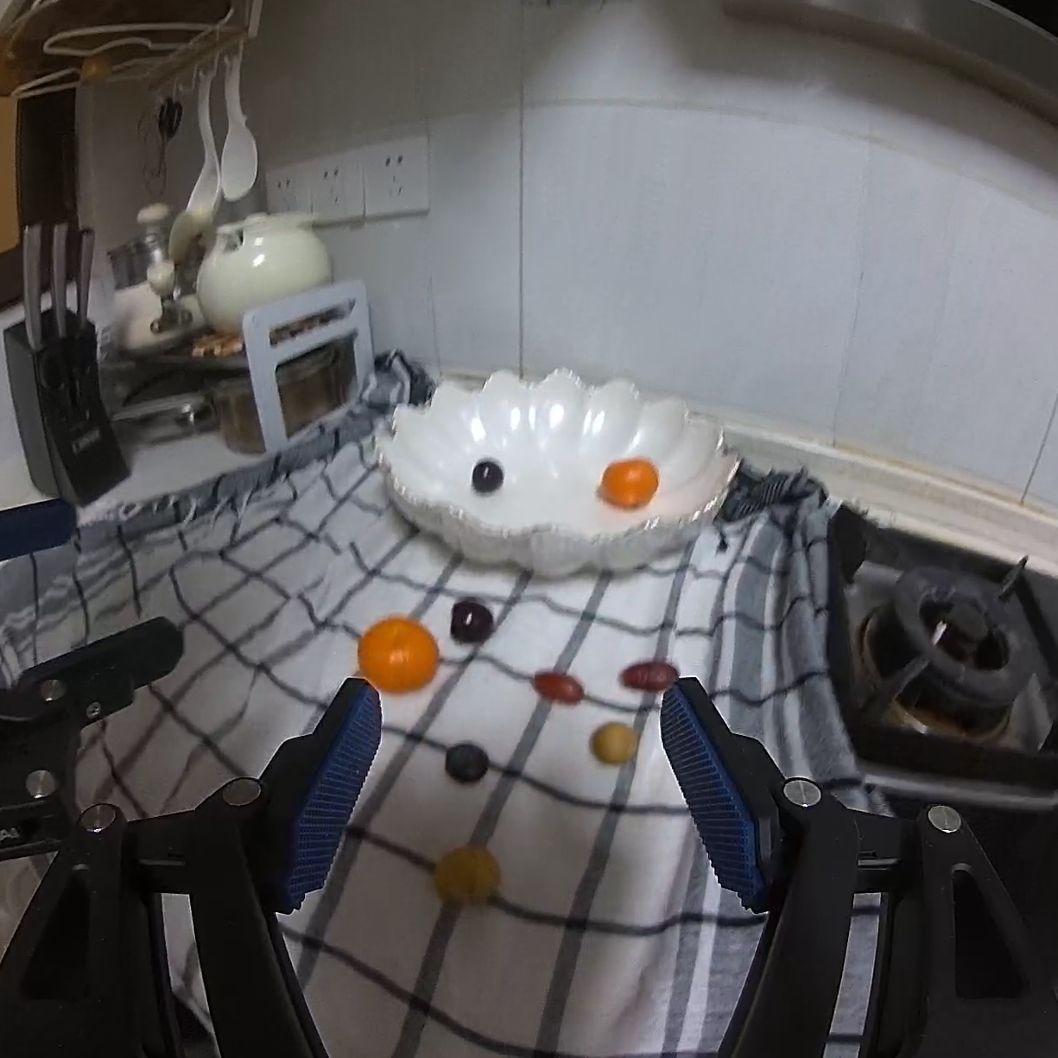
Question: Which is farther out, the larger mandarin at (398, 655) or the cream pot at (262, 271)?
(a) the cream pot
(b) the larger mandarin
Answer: (a) the cream pot

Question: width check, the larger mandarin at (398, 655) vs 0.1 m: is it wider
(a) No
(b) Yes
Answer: (a) No

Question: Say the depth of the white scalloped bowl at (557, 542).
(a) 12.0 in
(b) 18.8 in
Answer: (a) 12.0 in

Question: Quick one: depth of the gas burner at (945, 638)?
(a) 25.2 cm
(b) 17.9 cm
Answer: (a) 25.2 cm

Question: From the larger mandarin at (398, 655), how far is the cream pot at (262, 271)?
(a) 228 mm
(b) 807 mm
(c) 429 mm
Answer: (c) 429 mm

